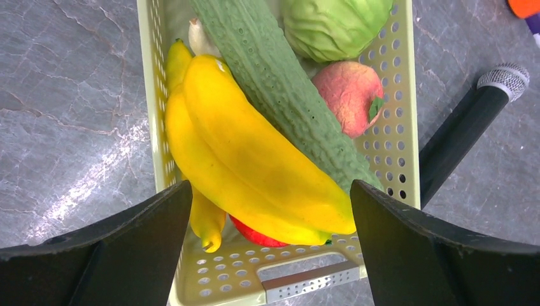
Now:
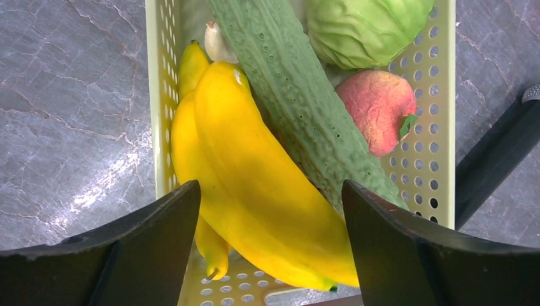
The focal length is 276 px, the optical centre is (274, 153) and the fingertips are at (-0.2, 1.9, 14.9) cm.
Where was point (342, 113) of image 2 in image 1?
[315, 97]
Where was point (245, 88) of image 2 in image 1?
[229, 76]
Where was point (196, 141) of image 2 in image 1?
[190, 125]
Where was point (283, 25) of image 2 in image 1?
[260, 21]
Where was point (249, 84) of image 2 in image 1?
[232, 74]
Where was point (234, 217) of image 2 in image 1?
[233, 187]
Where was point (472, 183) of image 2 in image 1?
[435, 163]
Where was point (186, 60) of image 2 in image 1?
[172, 58]
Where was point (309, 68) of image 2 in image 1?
[284, 58]
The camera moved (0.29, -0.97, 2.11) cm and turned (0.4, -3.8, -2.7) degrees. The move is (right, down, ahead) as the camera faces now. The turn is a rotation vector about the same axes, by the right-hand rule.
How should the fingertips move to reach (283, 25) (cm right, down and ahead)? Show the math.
In image 1: (260, 21)
Lens distortion: small
Corrected for the turn = (260, 21) rotated by (-0.4, 3.8, 2.7) degrees = (284, 23)
Parallax in y = 23 - 25 = -2 px, too small to triangulate
Depth: about 15.7 cm
Right of the camera = (x - centre x) * depth / focal length = (283 - 274) * 15.7 / 276 = 0.5 cm
Down from the camera = (y - centre y) * depth / focal length = (25 - 153) * 15.7 / 276 = -7.3 cm
Offset = (right, down, depth) - fingertips = (0.5, -7.3, 15.7) - (-0.2, 1.9, 14.9) = (0.7, -9.2, 0.8) cm
Between the fingers? no
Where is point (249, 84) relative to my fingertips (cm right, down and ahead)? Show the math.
In image 1: (232, 74)
Lens distortion: small
Corrected for the turn = (232, 74) rotated by (-0.4, 3.8, 2.7) degrees = (254, 75)
Parallax in y = 75 - 84 = -9 px, too small to triangulate
Depth: about 16.1 cm
Right of the camera = (x - centre x) * depth / focal length = (249 - 274) * 16.1 / 276 = -1.5 cm
Down from the camera = (y - centre y) * depth / focal length = (84 - 153) * 16.1 / 276 = -4.0 cm
Offset = (right, down, depth) - fingertips = (-1.5, -4.0, 16.1) - (-0.2, 1.9, 14.9) = (-1.3, -5.9, 1.2) cm
Between the fingers? no
